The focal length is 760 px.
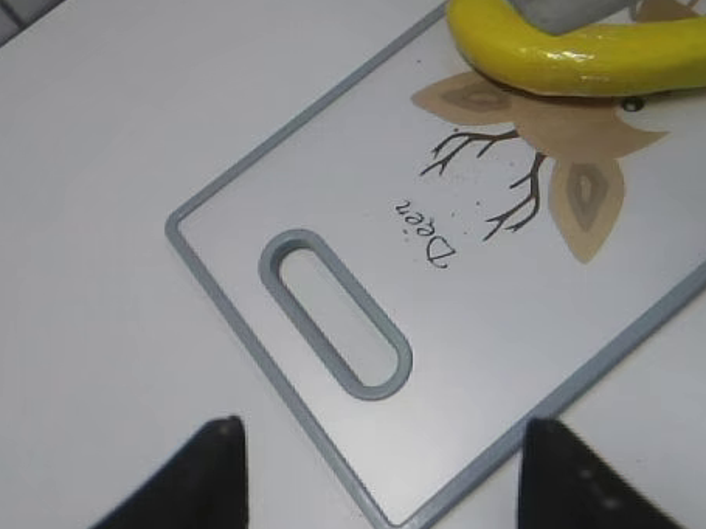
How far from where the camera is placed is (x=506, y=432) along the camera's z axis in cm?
35.3

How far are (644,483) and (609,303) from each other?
84mm

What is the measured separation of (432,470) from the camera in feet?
1.159

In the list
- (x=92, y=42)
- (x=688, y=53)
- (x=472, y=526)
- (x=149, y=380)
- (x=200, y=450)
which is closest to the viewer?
(x=200, y=450)

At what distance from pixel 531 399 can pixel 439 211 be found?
0.362 ft

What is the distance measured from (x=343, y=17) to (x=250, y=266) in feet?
0.570

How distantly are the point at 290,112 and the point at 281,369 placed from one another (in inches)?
6.34

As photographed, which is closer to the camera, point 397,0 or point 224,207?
point 224,207

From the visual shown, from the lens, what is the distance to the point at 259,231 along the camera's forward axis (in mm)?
426

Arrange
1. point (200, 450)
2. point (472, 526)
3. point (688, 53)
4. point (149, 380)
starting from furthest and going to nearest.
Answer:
1. point (149, 380)
2. point (688, 53)
3. point (472, 526)
4. point (200, 450)

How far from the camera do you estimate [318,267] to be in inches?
16.34

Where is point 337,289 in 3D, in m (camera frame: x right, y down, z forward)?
(-0.008, 0.013, 0.407)

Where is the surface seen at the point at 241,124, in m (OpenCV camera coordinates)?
(-0.068, -0.085, 0.465)

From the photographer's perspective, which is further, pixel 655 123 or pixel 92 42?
pixel 92 42

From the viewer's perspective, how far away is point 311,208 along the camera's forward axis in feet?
1.393

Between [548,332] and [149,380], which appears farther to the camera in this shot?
[149,380]

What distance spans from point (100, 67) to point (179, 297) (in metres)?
0.183

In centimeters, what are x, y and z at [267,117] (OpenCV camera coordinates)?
(-5.2, -8.9, 46.3)

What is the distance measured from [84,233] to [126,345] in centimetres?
8.1

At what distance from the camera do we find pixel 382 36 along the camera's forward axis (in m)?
0.466

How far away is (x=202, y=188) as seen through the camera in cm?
44.4

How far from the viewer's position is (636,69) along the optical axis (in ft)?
1.248

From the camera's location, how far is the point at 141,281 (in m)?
0.437
